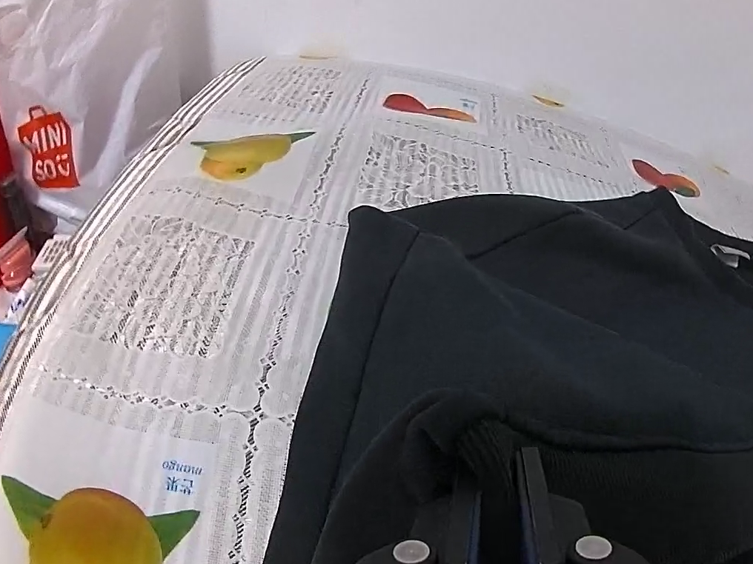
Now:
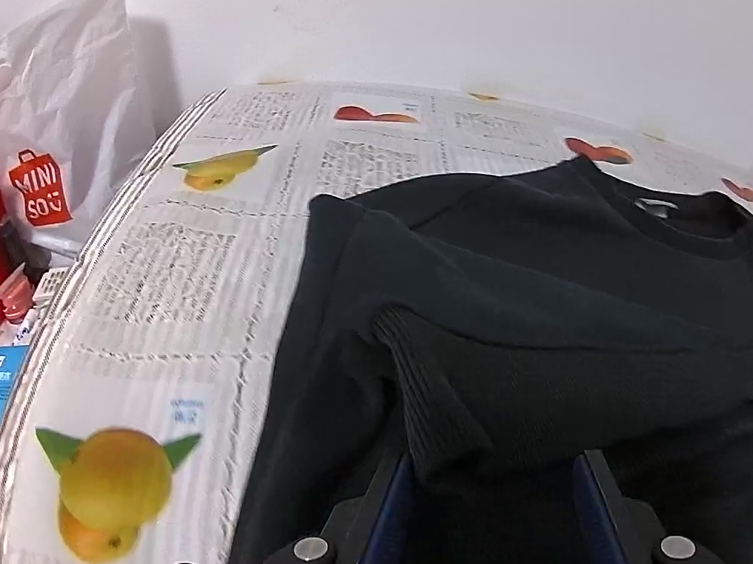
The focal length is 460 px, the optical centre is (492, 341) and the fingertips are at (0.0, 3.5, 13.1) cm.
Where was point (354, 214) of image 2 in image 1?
[407, 237]
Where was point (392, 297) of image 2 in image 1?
[446, 354]
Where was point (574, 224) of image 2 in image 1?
[645, 270]
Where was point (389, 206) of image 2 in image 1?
[447, 230]
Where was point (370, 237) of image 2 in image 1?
[423, 268]
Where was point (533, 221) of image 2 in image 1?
[602, 263]
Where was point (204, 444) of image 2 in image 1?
[201, 525]
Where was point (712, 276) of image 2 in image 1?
out of view
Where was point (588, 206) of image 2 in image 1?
[662, 249]
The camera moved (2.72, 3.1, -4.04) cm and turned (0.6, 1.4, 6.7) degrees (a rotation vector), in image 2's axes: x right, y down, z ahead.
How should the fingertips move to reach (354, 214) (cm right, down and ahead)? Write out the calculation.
Match in image 1: (407, 237)
Lens distortion: too large to triangulate
Depth ≈ 23.9 cm
Right of the camera ≈ -7.6 cm
Down from the camera ≈ -7.0 cm
From the fingertips = (right, down, depth) - fingertips = (-7.6, -7.0, 23.9) - (0.0, 3.5, 13.1) = (-7.6, -10.5, 10.8) cm
Between the fingers? no
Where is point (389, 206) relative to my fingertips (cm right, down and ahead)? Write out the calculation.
Match in image 1: (447, 230)
Lens distortion: too large to triangulate
Depth ≈ 27.4 cm
Right of the camera ≈ -6.4 cm
Down from the camera ≈ -8.5 cm
From the fingertips = (right, down, depth) - fingertips = (-6.4, -8.5, 27.4) - (0.0, 3.5, 13.1) = (-6.4, -12.0, 14.3) cm
Between the fingers? no
